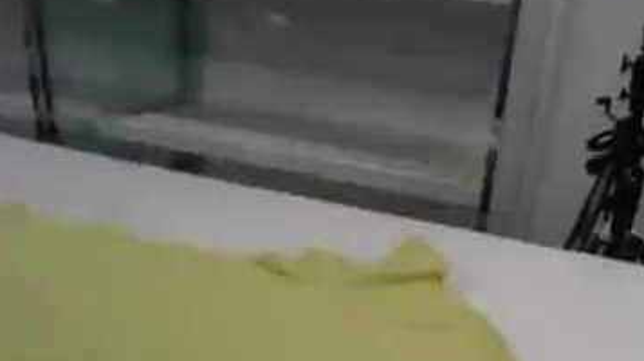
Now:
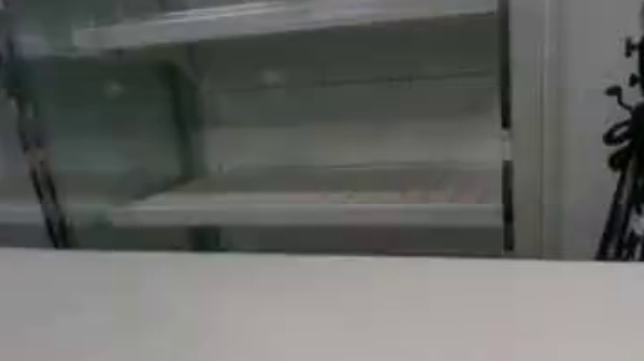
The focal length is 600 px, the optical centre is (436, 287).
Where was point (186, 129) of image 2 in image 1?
[187, 54]
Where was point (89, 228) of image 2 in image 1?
[77, 132]
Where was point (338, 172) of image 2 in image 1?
[330, 126]
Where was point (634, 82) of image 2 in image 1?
[623, 96]
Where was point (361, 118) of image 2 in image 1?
[362, 79]
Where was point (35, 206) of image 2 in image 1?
[24, 100]
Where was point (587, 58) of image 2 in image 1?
[586, 65]
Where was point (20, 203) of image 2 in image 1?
[7, 94]
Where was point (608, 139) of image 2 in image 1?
[591, 145]
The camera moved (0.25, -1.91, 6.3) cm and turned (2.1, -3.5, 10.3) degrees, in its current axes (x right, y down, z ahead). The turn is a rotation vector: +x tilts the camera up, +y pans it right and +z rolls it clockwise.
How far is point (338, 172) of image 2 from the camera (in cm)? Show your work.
In image 1: (330, 126)
Lens distortion: small
With the camera's turn undone = (330, 126) rotated by (-2.1, 3.5, -10.3) degrees = (343, 169)
Parallax in x = 343 - 338 = 5 px, too small to triangulate
Depth ≈ 144.9 cm
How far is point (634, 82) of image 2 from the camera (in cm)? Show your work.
In image 1: (623, 96)
Lens distortion: small
With the camera's turn undone = (623, 96) rotated by (-2.1, 3.5, -10.3) degrees = (625, 83)
Parallax in x = 625 - 634 = -9 px, too small to triangulate
Depth ≈ 110.7 cm
